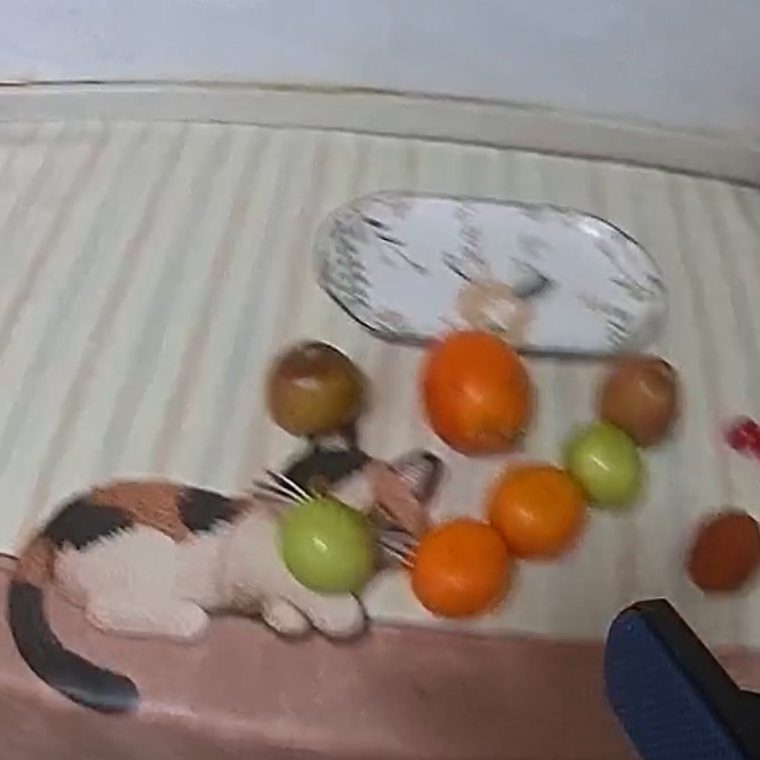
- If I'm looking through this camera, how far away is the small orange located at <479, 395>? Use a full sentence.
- From the viewpoint of this photo, the small orange located at <479, 395> is 50.9 centimetres away.
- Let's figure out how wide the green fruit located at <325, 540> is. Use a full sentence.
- From the image, the width of the green fruit located at <325, 540> is estimated at 5.7 centimetres.
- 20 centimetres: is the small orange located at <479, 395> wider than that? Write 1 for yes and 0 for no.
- 0
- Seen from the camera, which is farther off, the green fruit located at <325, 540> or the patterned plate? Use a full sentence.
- As for the green fruit located at <325, 540> and the patterned plate, the farther away is the patterned plate.
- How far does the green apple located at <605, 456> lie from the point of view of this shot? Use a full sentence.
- The depth of the green apple located at <605, 456> is 49.3 centimetres.
